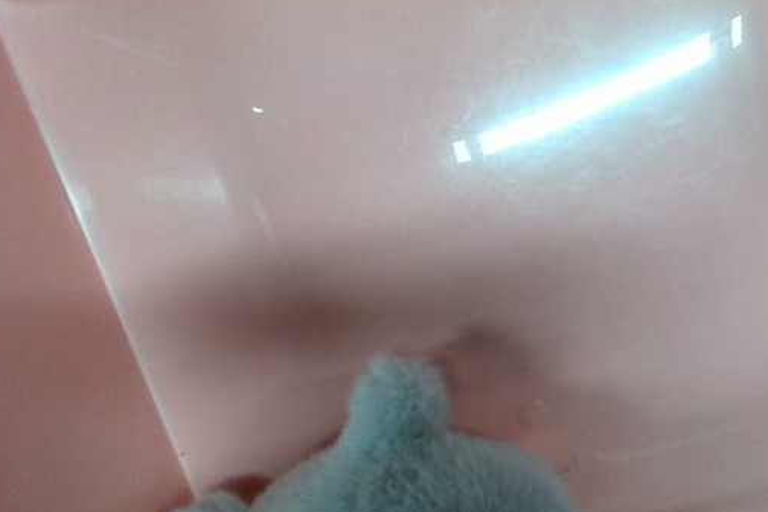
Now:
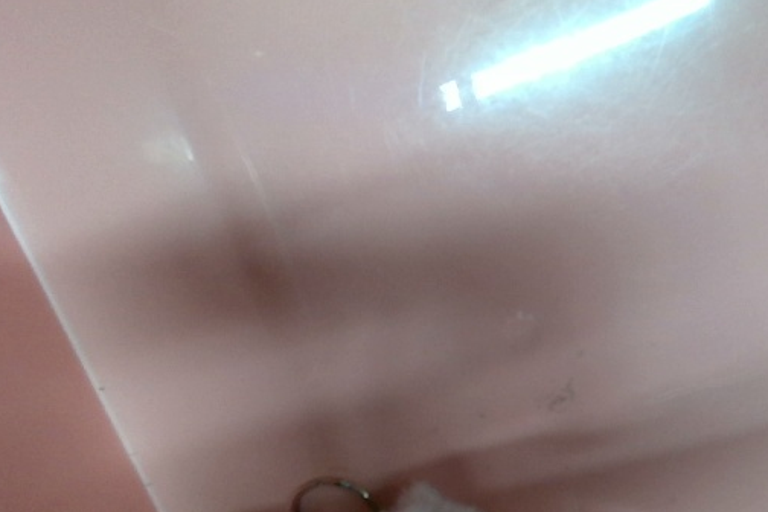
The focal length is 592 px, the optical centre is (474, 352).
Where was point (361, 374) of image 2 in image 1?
hidden
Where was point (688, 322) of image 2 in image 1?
[674, 408]
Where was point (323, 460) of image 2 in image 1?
out of view
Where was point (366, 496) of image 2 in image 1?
out of view
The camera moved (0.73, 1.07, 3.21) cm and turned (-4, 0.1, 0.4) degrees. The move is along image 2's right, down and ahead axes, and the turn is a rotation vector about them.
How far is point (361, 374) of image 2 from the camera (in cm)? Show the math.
Match in image 1: hidden, so can't triangulate
Estimated depth ≈ 14.3 cm
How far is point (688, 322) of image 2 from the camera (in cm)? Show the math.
Match in image 1: (674, 408)
Lens distortion: small
Without the rotation = (674, 408) rotated by (4, -0.1, -0.4) degrees = (672, 365)
Shift in y = 365 - 322 = 43 px
Pixels from centre = 365 - 352 = 13 px
Depth = (focal length × move down - pixels from centre × move ahead) / shift = (592 × 1.07 - 13 × 3.21) / 43 = (633.44 - 41.73) / 43 = 591.71 / 43 = 13.8 cm
